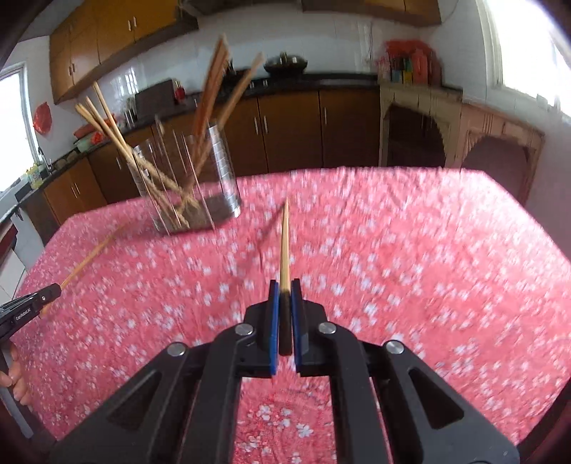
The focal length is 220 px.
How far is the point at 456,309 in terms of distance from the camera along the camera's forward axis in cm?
15.7

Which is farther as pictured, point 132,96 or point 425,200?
point 132,96

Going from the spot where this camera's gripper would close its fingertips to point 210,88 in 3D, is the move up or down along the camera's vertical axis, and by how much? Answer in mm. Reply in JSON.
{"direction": "up", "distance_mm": 175}

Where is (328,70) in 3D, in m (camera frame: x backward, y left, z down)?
(-1.452, -0.370, -1.369)

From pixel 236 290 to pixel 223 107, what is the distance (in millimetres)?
1309

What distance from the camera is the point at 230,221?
309mm

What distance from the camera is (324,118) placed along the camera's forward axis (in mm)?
1246

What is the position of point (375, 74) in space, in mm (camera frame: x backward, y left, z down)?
(-1444, -802, -1398)

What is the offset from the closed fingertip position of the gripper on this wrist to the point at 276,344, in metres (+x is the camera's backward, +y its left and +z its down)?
(0.054, 0.004, 0.005)

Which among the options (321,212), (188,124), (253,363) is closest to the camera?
(253,363)

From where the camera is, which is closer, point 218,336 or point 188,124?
point 218,336

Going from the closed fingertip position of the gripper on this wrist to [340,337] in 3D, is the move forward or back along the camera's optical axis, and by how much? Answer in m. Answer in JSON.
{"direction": "back", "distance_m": 0.057}

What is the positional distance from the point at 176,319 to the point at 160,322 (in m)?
0.02

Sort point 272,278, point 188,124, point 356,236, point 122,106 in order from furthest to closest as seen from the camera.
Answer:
point 122,106 > point 188,124 > point 356,236 > point 272,278

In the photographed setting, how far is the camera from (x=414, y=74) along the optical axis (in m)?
1.16

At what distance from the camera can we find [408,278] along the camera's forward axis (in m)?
0.20

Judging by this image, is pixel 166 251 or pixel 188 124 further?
pixel 188 124

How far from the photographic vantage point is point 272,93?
1.13 metres

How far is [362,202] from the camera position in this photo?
31.5 cm

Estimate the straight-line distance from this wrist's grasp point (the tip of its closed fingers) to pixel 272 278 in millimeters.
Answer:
94

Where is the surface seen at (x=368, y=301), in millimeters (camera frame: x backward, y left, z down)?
(-187, -78, 63)

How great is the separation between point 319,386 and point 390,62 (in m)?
2.14

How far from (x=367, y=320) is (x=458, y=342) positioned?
0.10m

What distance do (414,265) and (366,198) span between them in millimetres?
146

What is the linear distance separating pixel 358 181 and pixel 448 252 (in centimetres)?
20.3

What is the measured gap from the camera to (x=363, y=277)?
20.9 cm

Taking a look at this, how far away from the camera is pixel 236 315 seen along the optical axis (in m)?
0.19
